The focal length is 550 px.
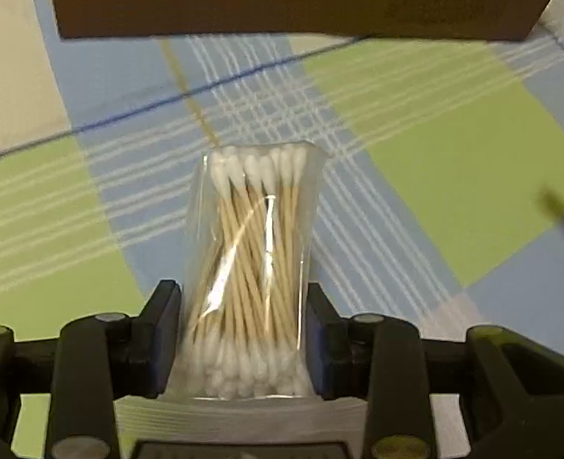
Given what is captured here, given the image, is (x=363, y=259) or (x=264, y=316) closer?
(x=264, y=316)

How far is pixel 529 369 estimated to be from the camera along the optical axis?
0.291 feet

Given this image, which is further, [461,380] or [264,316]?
[264,316]

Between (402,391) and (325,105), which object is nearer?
(402,391)

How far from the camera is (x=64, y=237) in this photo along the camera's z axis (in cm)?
25.5

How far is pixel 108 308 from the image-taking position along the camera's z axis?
0.799ft

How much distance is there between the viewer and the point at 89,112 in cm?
28.8

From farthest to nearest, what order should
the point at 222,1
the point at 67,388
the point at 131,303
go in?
the point at 222,1, the point at 131,303, the point at 67,388

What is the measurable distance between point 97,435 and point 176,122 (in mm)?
248

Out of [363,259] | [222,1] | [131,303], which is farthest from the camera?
[222,1]

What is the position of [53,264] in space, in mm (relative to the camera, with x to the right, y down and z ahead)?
(-110, 19, 248)

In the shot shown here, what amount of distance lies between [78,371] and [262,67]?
0.884 ft

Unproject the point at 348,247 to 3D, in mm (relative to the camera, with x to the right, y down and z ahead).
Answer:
(34, 10, 278)

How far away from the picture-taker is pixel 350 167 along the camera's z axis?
0.300 meters

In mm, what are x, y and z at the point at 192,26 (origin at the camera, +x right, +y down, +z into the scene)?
(-54, -124, 315)

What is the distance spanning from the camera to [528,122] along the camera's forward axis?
1.112 ft

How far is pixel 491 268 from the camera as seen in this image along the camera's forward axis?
11.20 inches

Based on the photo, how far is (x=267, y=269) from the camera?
145 mm

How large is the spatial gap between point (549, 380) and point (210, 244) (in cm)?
9.4

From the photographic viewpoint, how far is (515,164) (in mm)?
321

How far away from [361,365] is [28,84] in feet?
0.889

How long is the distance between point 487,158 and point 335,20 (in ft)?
0.426

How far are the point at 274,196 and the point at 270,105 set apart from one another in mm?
171
